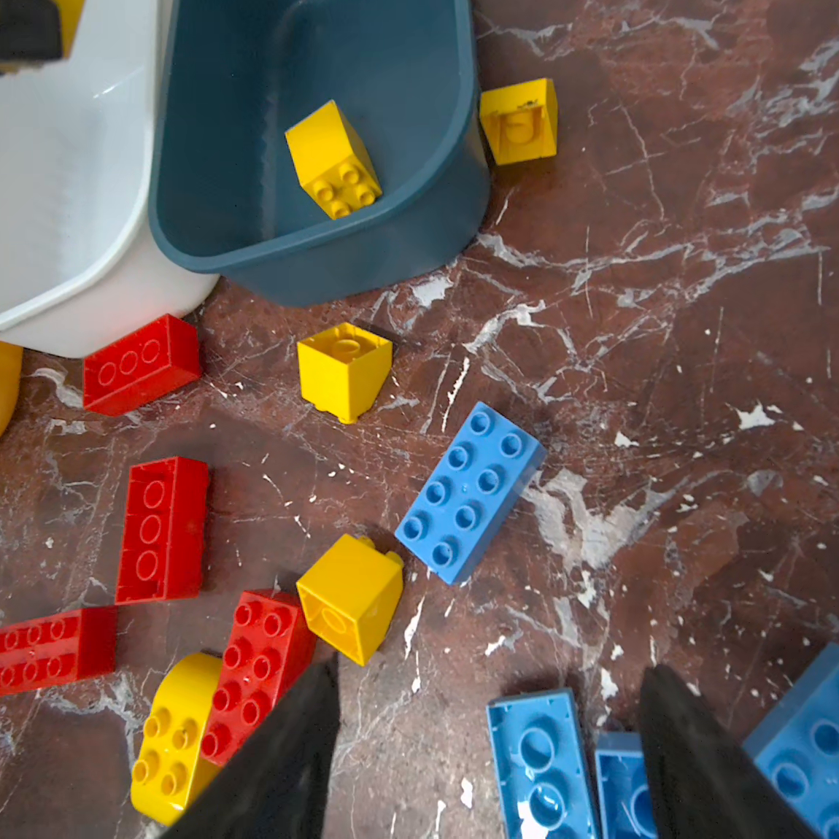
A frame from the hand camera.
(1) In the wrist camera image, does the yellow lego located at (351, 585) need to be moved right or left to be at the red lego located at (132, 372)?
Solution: Left
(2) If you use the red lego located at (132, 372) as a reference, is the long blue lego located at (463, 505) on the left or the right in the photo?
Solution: Right
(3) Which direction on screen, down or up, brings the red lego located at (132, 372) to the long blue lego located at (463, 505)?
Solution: Down
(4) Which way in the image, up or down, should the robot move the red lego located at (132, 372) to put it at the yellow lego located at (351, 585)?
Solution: Down
